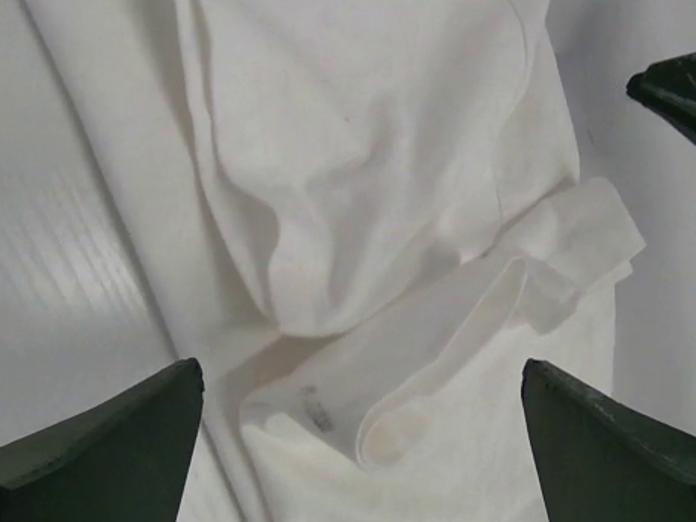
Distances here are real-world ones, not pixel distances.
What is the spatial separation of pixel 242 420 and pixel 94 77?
12.0 centimetres

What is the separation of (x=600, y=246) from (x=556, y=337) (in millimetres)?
56

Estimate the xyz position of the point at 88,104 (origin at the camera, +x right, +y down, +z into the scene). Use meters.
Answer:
(-0.078, -0.047, 0.184)

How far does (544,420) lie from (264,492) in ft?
0.431

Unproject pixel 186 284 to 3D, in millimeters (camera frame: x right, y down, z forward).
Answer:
(-55, 8, 204)

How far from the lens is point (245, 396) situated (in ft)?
0.721

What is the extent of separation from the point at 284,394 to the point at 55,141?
0.113 metres

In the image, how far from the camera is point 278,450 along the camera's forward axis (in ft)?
0.741

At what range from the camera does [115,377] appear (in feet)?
0.625

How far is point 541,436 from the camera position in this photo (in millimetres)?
132

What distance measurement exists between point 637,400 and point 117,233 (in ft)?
1.413

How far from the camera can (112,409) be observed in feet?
0.354

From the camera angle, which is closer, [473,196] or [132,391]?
[132,391]

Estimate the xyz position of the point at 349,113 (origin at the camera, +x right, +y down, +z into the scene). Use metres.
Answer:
(0.001, -0.059, 0.244)

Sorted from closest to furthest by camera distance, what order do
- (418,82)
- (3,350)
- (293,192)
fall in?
(3,350), (293,192), (418,82)

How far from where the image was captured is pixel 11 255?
171mm

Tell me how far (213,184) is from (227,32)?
0.166 ft

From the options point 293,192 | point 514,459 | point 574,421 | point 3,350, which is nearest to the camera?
point 574,421

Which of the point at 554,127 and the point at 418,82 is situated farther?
the point at 554,127

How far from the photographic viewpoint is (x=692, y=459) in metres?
0.081

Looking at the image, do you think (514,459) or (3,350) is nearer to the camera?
(3,350)

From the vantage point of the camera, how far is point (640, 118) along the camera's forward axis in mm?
446

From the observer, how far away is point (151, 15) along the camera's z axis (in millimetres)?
190
